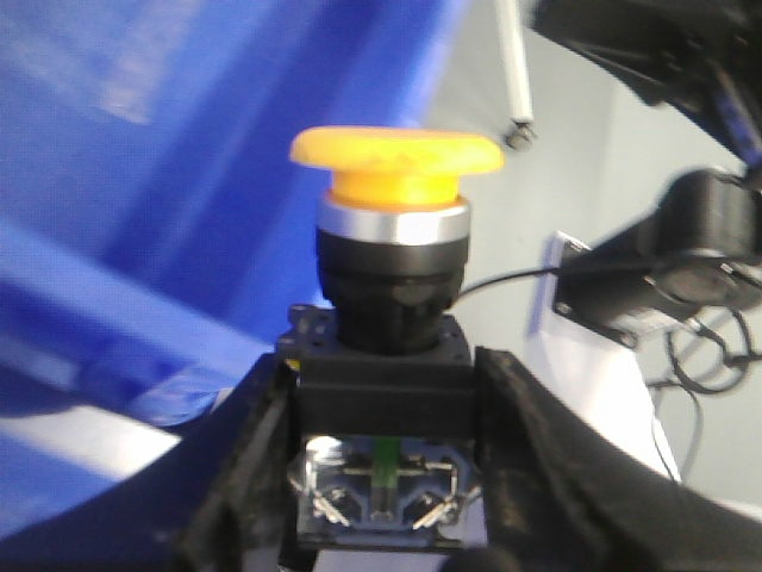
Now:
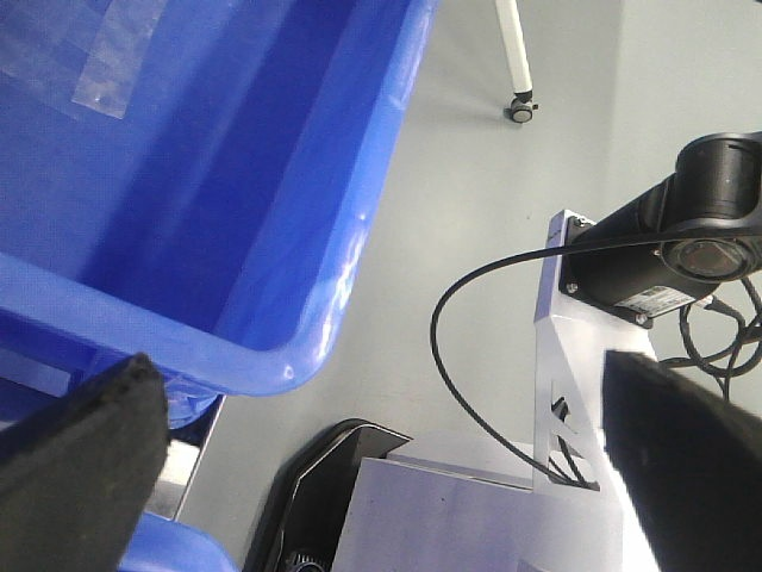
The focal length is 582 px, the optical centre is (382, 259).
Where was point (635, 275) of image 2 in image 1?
[624, 301]
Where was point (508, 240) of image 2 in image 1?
[503, 264]
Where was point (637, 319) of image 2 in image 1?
[623, 339]
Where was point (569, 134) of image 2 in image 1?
[567, 164]
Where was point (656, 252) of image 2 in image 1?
[647, 276]
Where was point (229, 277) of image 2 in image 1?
[236, 280]
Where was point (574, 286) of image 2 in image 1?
[565, 306]
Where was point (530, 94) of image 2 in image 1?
[530, 125]
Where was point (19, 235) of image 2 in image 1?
[40, 229]
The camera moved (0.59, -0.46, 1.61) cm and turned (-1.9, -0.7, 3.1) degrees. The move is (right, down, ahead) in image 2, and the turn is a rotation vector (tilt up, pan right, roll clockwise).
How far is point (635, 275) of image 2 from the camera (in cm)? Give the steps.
Same point in image 1: (624, 301)
Lens distortion: small
Corrected for the turn = (624, 301) rotated by (1.9, 0.7, -3.1) degrees = (633, 268)
Parallax in y = 268 - 275 = -7 px, too small to triangulate
Depth ≈ 43.5 cm
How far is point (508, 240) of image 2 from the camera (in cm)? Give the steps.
Same point in image 1: (503, 264)
Lens distortion: small
Corrected for the turn = (503, 264) rotated by (1.9, 0.7, -3.1) degrees = (510, 238)
Parallax in x = 510 - 508 = 2 px, too small to triangulate
Depth ≈ 141.9 cm
